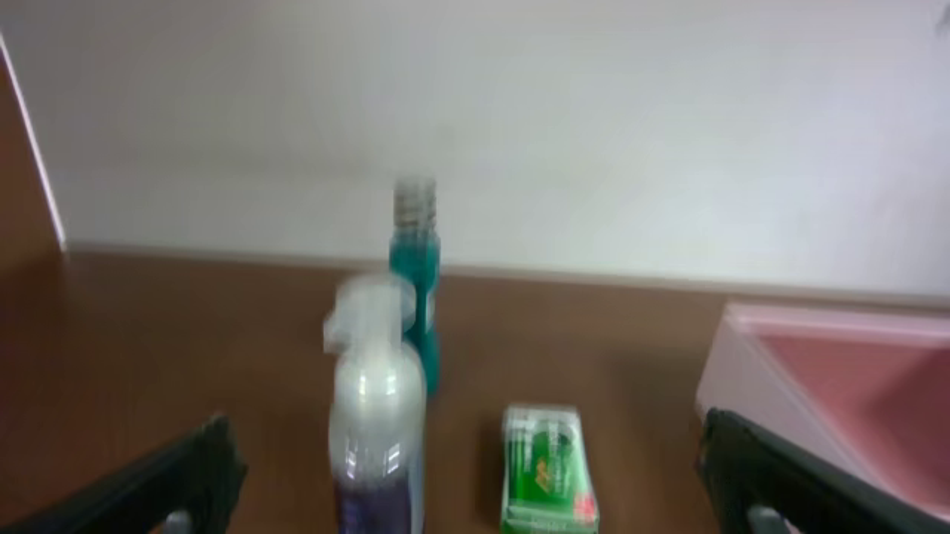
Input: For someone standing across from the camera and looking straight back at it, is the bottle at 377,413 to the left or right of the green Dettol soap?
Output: right
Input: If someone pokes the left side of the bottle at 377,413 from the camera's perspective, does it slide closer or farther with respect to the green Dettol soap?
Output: closer
